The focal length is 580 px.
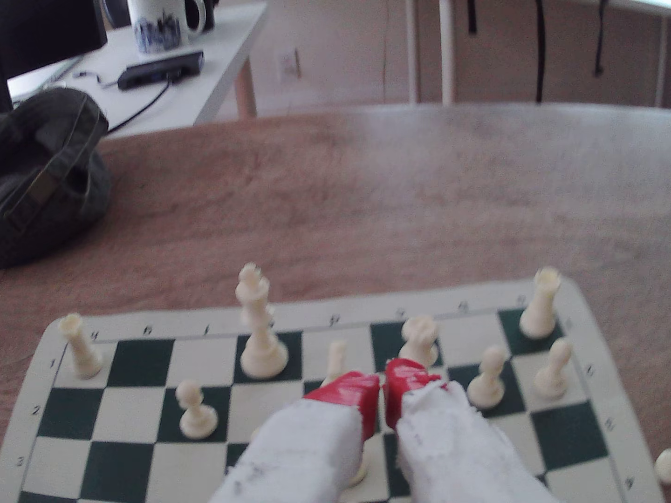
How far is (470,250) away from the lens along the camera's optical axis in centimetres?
37.1

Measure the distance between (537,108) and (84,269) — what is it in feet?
1.532

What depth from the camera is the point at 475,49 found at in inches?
82.13

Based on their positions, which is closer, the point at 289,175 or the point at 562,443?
the point at 562,443

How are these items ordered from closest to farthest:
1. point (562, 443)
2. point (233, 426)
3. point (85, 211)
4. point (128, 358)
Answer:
1. point (562, 443)
2. point (233, 426)
3. point (128, 358)
4. point (85, 211)

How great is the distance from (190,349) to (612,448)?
0.233 m

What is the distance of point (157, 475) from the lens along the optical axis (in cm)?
24.4

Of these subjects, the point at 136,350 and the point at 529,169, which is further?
the point at 529,169

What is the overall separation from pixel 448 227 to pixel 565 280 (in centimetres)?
9.2

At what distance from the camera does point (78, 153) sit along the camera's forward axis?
0.374 m

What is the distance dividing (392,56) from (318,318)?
1977mm

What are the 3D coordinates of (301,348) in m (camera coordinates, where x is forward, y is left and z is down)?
(0.309, 0.018, 0.052)

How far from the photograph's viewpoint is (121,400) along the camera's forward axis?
28.1cm

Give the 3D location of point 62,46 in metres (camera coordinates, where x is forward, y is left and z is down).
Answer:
(0.452, 0.257, -0.195)

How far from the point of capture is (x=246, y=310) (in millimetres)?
287

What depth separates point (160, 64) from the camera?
0.694m

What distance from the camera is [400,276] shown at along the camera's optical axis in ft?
1.158

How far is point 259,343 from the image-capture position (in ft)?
0.962

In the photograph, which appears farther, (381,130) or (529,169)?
(381,130)

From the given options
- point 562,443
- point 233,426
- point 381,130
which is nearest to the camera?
point 562,443

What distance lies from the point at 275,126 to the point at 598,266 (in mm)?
332

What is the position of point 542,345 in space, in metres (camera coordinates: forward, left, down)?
(0.299, -0.115, 0.052)

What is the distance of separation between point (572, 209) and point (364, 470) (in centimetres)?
26.6
